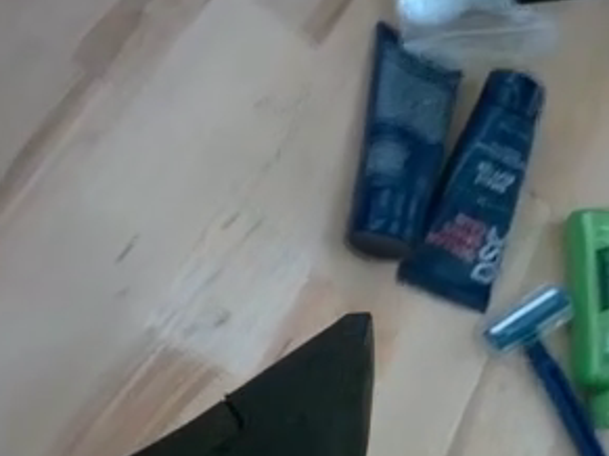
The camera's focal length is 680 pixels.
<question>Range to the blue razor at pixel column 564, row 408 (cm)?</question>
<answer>28.5 centimeters</answer>
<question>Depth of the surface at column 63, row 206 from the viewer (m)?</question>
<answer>0.243 meters</answer>
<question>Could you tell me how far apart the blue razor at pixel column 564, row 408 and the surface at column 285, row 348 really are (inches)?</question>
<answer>5.1 inches</answer>
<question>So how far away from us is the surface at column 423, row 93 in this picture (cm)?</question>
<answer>28.2 centimeters</answer>
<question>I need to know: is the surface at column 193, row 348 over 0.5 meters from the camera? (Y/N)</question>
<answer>N</answer>
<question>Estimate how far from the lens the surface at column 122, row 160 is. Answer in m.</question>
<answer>0.251 meters</answer>
